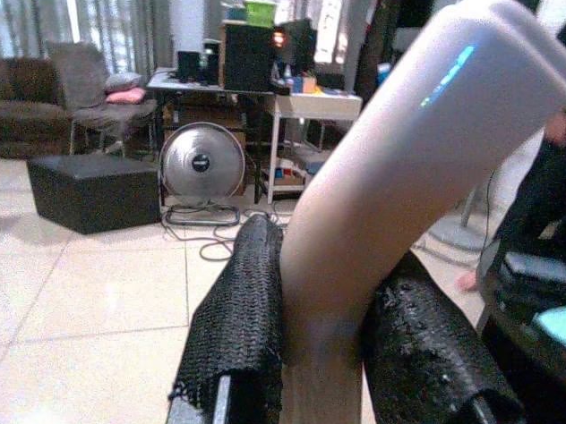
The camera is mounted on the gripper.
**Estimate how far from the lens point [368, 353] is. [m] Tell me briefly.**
Roughly 0.07 metres.

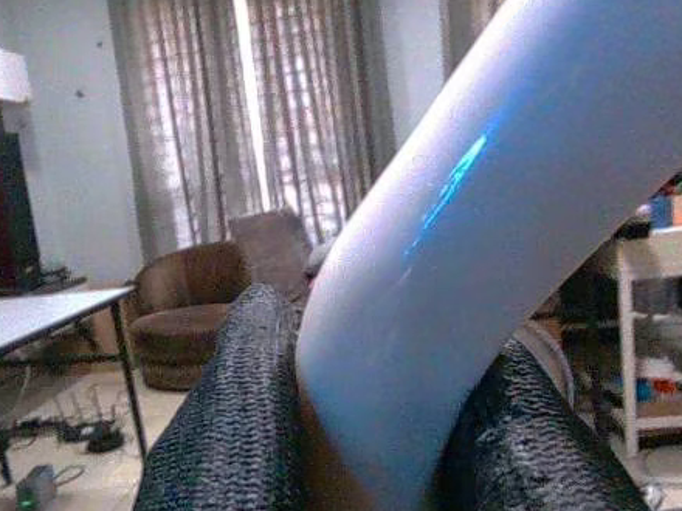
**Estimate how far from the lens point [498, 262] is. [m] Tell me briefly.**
Roughly 0.07 metres.

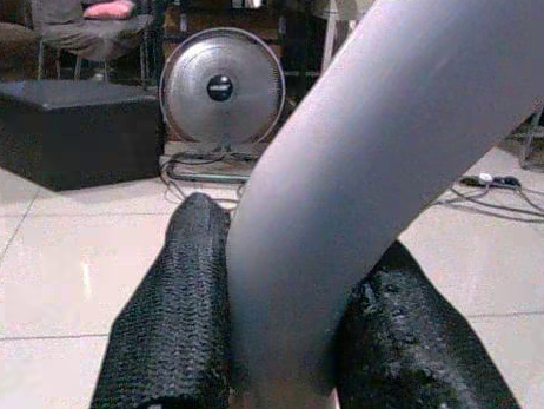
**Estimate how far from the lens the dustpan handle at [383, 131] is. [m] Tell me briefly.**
Roughly 0.06 metres.

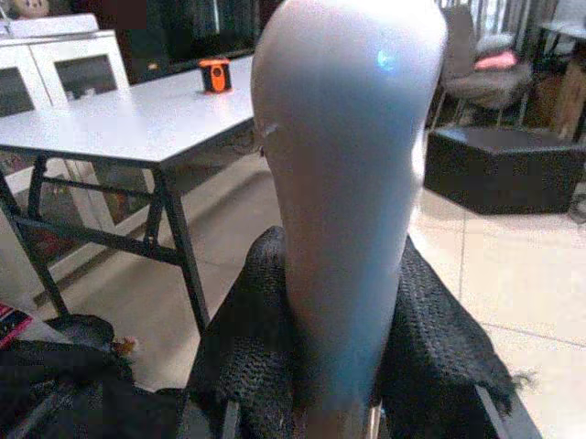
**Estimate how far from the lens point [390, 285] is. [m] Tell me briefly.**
Roughly 0.06 metres.

